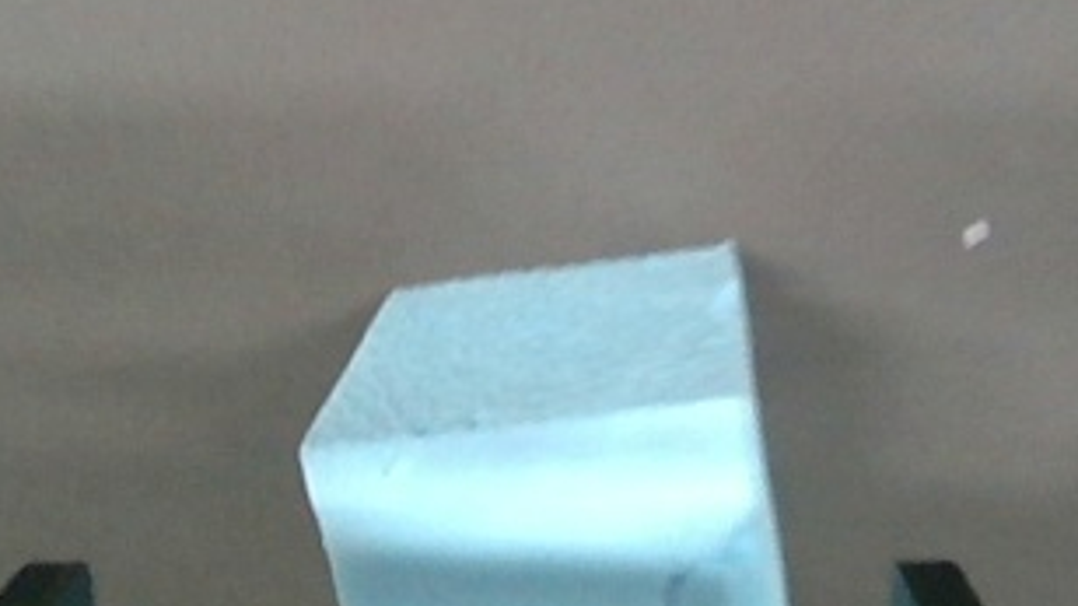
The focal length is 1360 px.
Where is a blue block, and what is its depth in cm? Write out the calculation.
Pixel: (533, 450)
Edges: (337, 592), (774, 533)
Span in the image = √((774 − 337)² + (592 − 533)²) = 441 px
Real span ≈ 5.6 cm
Distance = focal length × real span / span in the image = 1360 × 5.6 / 441 = 17.3 cm
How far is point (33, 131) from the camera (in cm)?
22.8
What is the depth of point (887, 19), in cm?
21.3
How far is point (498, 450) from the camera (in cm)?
17.0
